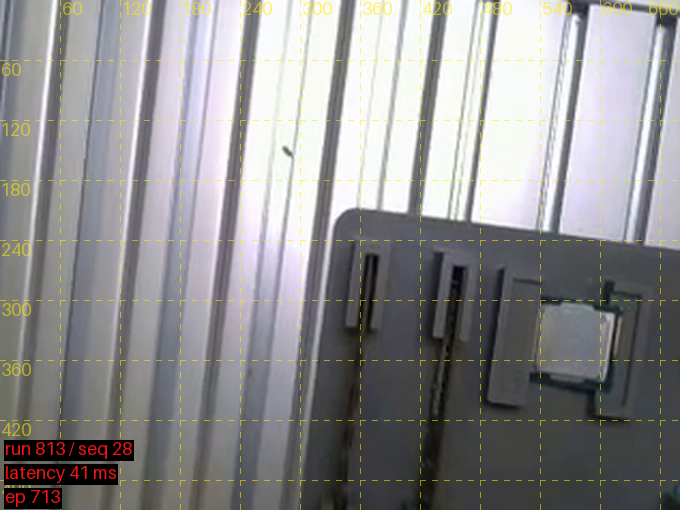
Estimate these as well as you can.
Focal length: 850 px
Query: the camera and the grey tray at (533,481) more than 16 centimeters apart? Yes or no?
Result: Yes.
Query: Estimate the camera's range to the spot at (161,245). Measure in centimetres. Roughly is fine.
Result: Roughly 37 centimeters.
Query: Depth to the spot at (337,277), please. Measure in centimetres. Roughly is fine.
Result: Roughly 37 centimeters.
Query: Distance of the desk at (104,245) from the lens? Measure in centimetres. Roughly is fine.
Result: Roughly 37 centimeters.
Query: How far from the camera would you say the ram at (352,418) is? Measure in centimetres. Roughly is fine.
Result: Roughly 36 centimeters.
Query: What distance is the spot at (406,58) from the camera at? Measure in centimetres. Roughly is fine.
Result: Roughly 37 centimeters.
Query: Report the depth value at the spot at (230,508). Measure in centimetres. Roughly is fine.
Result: Roughly 37 centimeters.
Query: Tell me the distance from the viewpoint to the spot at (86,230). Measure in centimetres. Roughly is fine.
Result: Roughly 37 centimeters.
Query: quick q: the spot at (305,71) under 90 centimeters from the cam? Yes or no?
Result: Yes.
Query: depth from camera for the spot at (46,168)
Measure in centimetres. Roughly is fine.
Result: Roughly 37 centimeters.
